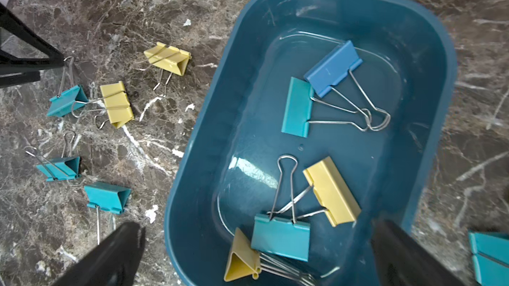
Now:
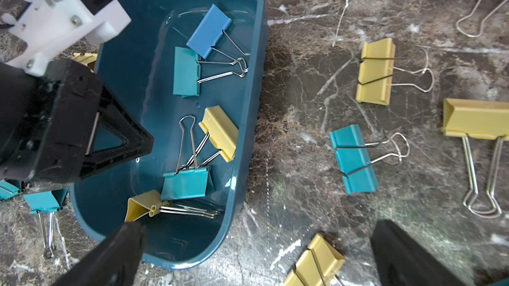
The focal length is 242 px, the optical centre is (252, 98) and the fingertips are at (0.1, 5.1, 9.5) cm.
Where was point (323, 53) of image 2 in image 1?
[473, 133]
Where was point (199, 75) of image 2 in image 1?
[310, 115]
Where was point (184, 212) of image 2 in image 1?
[280, 274]
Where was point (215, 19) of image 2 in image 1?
[345, 56]
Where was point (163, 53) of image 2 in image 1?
[269, 75]
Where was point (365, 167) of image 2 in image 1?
out of view
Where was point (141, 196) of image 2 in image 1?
[240, 247]
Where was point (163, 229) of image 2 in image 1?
out of view
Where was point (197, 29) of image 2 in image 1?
[323, 64]
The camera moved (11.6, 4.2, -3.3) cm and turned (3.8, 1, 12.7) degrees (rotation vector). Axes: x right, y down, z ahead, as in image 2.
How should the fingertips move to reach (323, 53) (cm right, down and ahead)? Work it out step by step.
Same point in image 1: (473, 133)
Lens distortion: small
Without the rotation = (473, 133) rotated by (-3.8, -1, -12.7) degrees = (470, 100)
Disparity in x = 470 - 323 = 147 px
Pixels from centre = 470 - 252 = 218 px
Depth = (focal length * move right - pixels from centre * move ahead) / disparity = (242 * 11.6 - 218 * (-3.3)) / 147 = (2807.2 - (-719.4)) / 147 = 3526.6 / 147 = 24.0 cm
Right of the camera ~ 7.0 cm
Down from the camera ~ -4.2 cm
Offset = (right, down, depth) - fingertips = (7.0, -4.2, 24.0) - (0.1, 5.1, 9.5) = (6.9, -9.3, 14.5) cm
Is that point where the fingertips would close? no
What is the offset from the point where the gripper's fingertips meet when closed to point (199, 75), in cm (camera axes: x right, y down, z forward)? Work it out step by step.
Same point in image 1: (310, 115)
Lens distortion: small
Without the rotation = (310, 115) rotated by (-3.8, -1, -12.7) degrees = (310, 118)
Disparity in x = 310 - 199 = 111 px
Pixels from centre = 310 - 252 = 58 px
Depth = (focal length * move right - pixels from centre * move ahead) / disparity = (242 * 11.6 - 58 * (-3.3)) / 111 = (2807.2 - (-191.4)) / 111 = 2998.6 / 111 = 27.0 cm
Right of the camera ~ -6.0 cm
Down from the camera ~ -2.4 cm
Offset = (right, down, depth) - fingertips = (-6.0, -2.4, 27.0) - (0.1, 5.1, 9.5) = (-6.1, -7.5, 17.5) cm
Is that point where the fingertips would close? no
